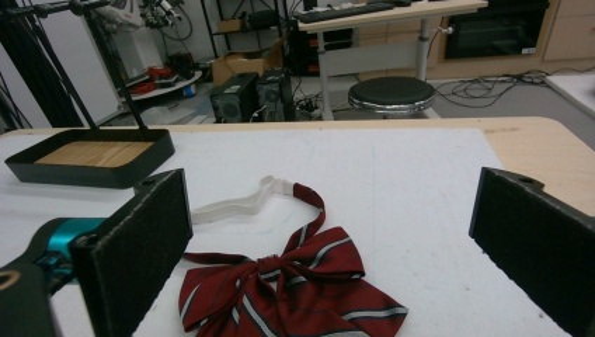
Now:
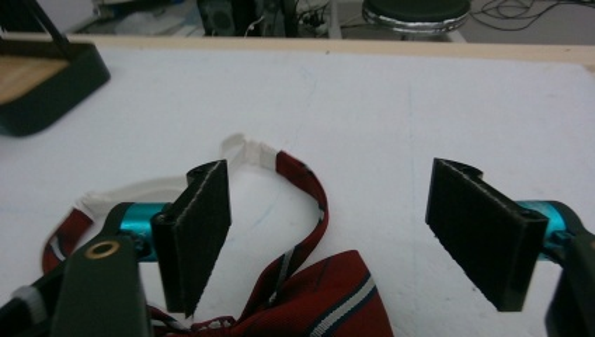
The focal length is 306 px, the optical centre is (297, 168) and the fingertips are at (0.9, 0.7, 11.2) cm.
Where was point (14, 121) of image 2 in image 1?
[118, 179]
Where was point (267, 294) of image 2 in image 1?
[295, 246]
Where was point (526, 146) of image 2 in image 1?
[440, 174]
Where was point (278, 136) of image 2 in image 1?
[293, 177]
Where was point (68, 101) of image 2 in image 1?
[151, 166]
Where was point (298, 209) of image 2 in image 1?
[307, 213]
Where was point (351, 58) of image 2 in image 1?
[337, 131]
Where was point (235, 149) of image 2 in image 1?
[267, 185]
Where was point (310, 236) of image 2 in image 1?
[316, 220]
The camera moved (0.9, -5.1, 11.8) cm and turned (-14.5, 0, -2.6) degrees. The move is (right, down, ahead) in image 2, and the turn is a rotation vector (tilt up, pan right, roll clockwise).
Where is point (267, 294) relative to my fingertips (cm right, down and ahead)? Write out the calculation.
Same point in image 1: (295, 246)
Lens distortion: small
With the camera's turn undone = (295, 246) rotated by (14.5, 0, 2.6) degrees = (293, 167)
Parallax in y = 167 - 294 = -127 px
Pixels from centre = 167 - 168 = -1 px
Depth = (focal length * move down - pixels from centre * move ahead) / parallax = (306 * (-5.1) - (-1) * 11.8) / (-127) = (-1560.6 - (-11.8)) / (-127) = -1548.8 / (-127) = 12.2 cm
Right of the camera = (x - centre x) * depth / focal length = (267 - 297) * 12.2 / 306 = -1.2 cm
Down from the camera = (y - centre y) * depth / focal length = (294 - 168) * 12.2 / 306 = 5.0 cm
From the fingertips = (right, down, depth) - fingertips = (-1.2, 5.0, 12.2) - (0.9, 0.7, 11.2) = (-2.1, 4.3, 1.0) cm
Between the fingers? no
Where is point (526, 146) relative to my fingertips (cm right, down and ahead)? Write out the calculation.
Same point in image 1: (440, 174)
Lens distortion: small
With the camera's turn undone = (440, 174) rotated by (14.5, 0, 2.6) degrees = (445, 102)
Parallax in x = 445 - 526 = -81 px
Pixels from centre = 445 - 297 = 148 px
Depth = (focal length * move right - pixels from centre * move ahead) / parallax = (306 * 0.9 - 148 * 11.8) / (-81) = (275.4 - 1746.4) / (-81) = -1471 / (-81) = 18.2 cm
Right of the camera ≈ 13.8 cm
Down from the camera ≈ -1.3 cm
From the fingertips = (right, down, depth) - fingertips = (13.8, -1.3, 18.2) - (0.9, 0.7, 11.2) = (12.9, -2.0, 7.0) cm
Between the fingers? no
